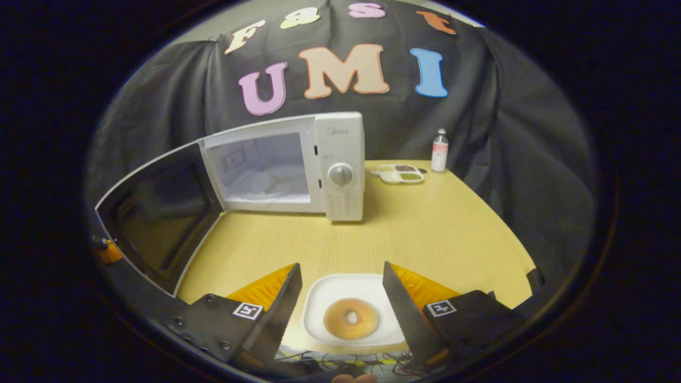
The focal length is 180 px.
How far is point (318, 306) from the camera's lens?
0.643 feet

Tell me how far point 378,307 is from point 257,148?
423 mm

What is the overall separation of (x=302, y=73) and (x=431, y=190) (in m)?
0.730

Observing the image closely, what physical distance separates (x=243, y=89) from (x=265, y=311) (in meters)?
0.942

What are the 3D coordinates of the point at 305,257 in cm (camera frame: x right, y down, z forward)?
(-6.6, 13.0, 29.0)

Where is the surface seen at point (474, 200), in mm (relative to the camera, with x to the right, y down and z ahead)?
(412, 20, 413)

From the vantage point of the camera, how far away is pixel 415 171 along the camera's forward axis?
591 mm

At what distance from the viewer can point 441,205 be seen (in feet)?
1.347

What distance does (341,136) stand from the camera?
27.1 cm

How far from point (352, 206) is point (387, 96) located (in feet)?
1.847

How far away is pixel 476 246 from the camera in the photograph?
26.1 centimetres

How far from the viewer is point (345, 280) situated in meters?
0.238

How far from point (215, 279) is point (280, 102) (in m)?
0.767

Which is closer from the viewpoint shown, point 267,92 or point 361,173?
point 361,173

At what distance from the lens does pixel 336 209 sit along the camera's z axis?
352mm

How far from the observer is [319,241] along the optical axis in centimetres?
32.8

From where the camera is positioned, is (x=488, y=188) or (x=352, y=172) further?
(x=488, y=188)

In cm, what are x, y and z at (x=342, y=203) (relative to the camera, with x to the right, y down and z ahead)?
(0.1, 2.1, 34.3)

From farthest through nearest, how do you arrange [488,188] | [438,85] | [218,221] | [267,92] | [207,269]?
[488,188], [267,92], [438,85], [218,221], [207,269]

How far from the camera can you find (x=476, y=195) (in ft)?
1.421

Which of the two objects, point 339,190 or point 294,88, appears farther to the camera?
point 294,88

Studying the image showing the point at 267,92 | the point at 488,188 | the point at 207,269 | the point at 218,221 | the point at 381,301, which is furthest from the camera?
the point at 488,188

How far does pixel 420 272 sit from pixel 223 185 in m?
0.500
